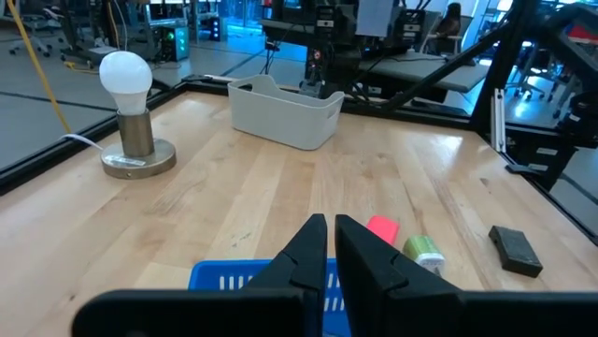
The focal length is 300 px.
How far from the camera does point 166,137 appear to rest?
52.6 centimetres

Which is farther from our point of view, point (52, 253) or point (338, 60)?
point (338, 60)

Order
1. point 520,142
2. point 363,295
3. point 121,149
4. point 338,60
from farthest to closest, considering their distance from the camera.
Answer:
point 520,142 → point 338,60 → point 121,149 → point 363,295

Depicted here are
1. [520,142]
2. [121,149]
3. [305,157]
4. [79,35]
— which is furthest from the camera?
[79,35]

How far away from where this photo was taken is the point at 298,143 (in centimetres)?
53.4

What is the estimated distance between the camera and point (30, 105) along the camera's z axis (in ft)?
8.64

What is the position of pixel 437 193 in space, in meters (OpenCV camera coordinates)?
(0.208, 0.033, 0.461)

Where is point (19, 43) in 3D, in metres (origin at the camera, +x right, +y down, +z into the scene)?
(-4.151, -1.879, 4.412)

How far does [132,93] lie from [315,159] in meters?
0.28

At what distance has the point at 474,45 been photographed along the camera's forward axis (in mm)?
673

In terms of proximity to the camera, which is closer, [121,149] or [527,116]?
[121,149]

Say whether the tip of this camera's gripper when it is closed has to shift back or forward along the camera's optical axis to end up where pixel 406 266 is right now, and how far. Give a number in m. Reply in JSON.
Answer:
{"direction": "back", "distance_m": 0.042}

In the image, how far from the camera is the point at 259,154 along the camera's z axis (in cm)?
50.9

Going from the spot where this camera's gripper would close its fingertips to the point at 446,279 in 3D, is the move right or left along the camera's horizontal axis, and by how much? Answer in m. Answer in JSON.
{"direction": "right", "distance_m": 0.140}

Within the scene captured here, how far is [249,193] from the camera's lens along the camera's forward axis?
40.9 cm

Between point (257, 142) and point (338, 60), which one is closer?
point (257, 142)

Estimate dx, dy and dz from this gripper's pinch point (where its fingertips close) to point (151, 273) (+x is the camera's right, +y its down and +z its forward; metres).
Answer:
(-0.149, 0.075, 0.169)

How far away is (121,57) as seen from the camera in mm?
365

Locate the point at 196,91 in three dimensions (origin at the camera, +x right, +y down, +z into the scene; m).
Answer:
(-0.267, -0.204, 0.768)

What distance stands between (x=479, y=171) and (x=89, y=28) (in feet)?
16.57

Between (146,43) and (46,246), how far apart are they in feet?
16.16

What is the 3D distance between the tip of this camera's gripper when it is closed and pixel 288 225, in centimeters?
25.5

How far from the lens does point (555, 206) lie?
0.47 m

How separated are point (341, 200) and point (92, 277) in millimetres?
290

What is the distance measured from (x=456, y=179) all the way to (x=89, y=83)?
13.067 feet

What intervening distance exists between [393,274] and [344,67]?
27.64 inches

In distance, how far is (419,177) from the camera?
501 millimetres
